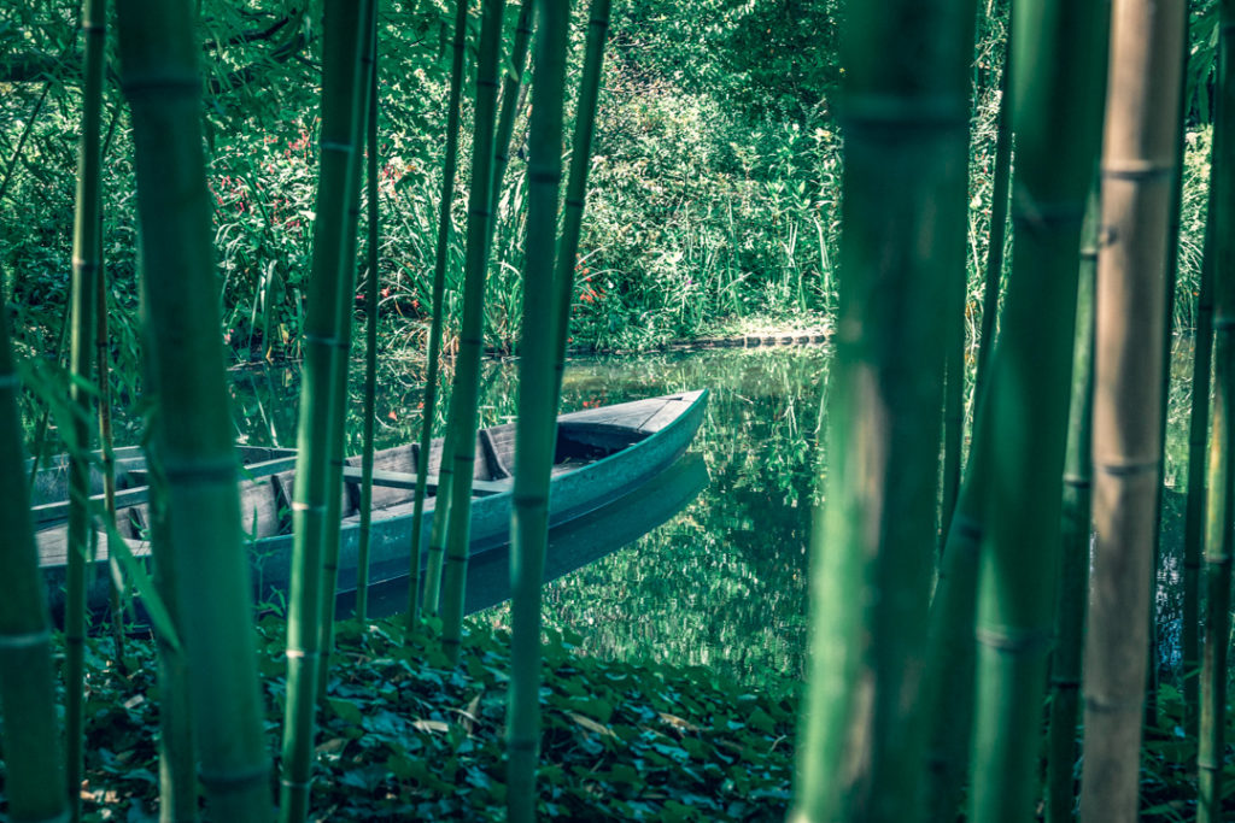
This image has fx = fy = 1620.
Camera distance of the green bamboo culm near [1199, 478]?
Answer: Roughly 4.25 m.
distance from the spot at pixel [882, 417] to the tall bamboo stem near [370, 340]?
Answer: Roughly 2.62 m.
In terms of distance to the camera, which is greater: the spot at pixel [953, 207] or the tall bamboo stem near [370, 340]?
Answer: The tall bamboo stem near [370, 340].
